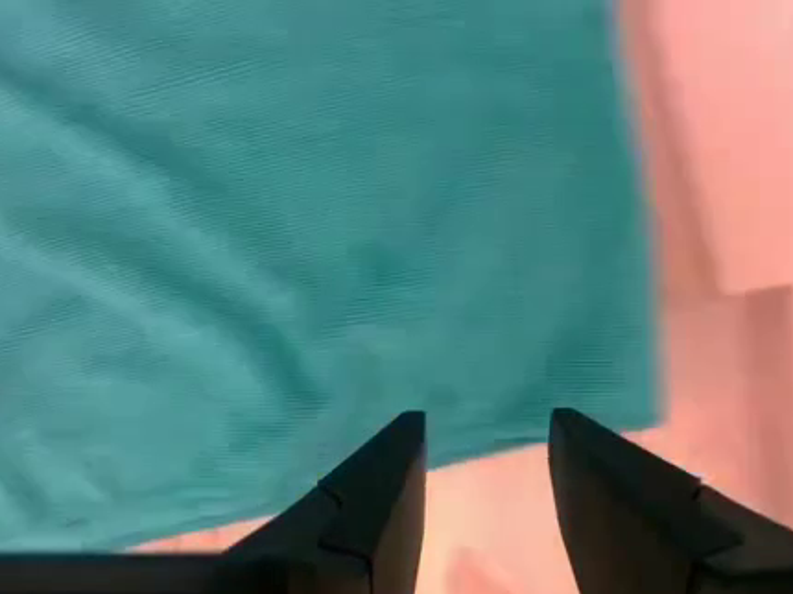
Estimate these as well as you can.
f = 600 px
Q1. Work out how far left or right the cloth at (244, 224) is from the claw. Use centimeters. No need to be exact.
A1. Measured left/right from the fingertips, the cloth sits 7 centimetres to the left.

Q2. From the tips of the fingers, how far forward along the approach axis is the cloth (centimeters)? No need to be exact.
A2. Counting only the direction the gripper points, the cloth is ahead of the jaw tips by 10 centimetres.

